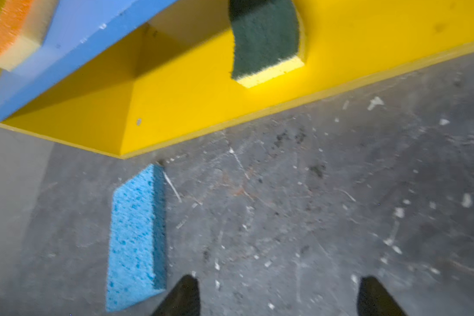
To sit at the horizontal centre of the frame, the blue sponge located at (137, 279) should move right.
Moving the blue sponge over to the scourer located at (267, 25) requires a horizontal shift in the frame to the right.
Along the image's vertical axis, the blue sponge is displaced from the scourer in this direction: down.
